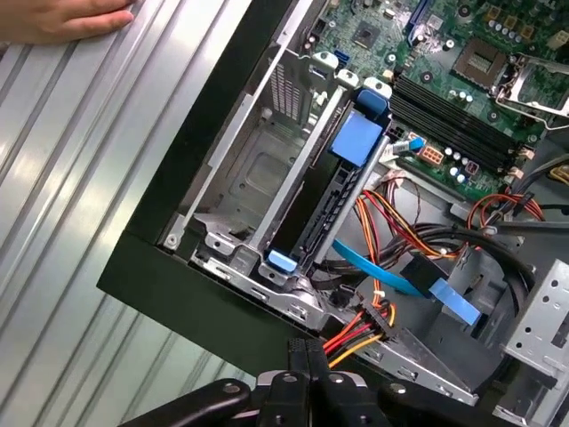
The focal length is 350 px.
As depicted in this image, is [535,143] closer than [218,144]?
No

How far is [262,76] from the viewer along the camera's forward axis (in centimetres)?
19.4

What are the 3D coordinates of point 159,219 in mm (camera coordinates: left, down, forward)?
(67, 1, 187)

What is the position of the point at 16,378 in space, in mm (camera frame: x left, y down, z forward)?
(283, 169, 367)

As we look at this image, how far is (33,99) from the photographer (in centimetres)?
36.1

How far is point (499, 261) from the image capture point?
27.7 cm

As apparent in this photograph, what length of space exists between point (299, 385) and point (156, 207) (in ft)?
0.402

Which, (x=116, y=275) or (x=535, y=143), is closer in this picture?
(x=116, y=275)

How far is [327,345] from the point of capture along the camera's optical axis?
0.181 m

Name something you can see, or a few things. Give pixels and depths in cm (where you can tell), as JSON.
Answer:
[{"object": "flat blue data cable", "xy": [418, 286]}, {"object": "metal drive cage", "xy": [257, 169], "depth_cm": 35.7}, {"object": "disk", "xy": [330, 197], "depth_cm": 20.7}]

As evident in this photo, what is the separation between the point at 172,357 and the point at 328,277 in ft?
0.634

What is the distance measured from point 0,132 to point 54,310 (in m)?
0.194

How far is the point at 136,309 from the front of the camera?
18.9 centimetres

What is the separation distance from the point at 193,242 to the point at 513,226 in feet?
0.880

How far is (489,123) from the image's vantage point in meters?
0.340

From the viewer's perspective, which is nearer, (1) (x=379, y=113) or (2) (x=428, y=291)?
(2) (x=428, y=291)

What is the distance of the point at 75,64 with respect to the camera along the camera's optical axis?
0.361 m

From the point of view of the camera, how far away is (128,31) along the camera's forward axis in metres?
0.361
